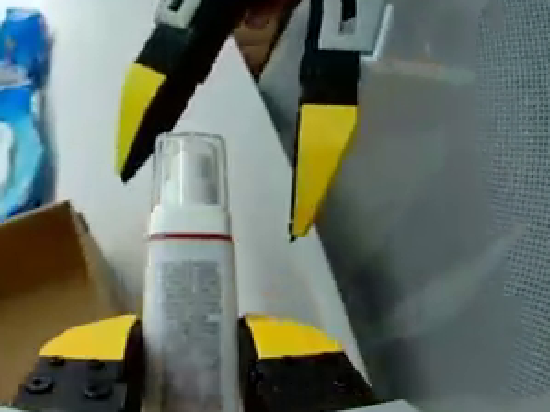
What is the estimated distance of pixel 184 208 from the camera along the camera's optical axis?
117mm

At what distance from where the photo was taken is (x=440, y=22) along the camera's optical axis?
250mm

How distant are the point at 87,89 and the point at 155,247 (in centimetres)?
33.2

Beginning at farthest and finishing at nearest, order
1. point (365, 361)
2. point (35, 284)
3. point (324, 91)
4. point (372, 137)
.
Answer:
1. point (372, 137)
2. point (365, 361)
3. point (35, 284)
4. point (324, 91)

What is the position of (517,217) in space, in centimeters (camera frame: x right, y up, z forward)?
(16.3, -1.4, 22.3)

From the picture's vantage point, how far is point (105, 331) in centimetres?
9.6

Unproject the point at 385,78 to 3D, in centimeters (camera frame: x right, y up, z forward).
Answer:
(9.4, 10.0, 30.0)

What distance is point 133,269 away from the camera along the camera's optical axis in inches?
11.13

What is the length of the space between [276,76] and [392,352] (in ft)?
0.919

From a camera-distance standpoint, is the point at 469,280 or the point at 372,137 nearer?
the point at 469,280

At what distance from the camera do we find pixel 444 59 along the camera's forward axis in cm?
25.6

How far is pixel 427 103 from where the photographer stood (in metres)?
0.276

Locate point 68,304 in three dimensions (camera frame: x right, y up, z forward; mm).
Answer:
(-148, -79, 255)

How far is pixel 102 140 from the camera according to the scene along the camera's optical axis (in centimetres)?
33.8

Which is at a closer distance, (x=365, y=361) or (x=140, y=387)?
(x=140, y=387)

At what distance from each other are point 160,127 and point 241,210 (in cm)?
17.0

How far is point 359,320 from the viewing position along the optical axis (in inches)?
11.76

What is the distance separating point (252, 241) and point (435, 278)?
0.146 m

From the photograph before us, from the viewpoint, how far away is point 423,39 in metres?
0.265

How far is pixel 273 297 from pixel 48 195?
0.209 meters

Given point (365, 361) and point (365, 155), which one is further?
point (365, 155)

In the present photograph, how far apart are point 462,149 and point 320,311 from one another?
0.513 ft

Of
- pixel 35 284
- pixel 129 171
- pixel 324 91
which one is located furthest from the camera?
pixel 35 284
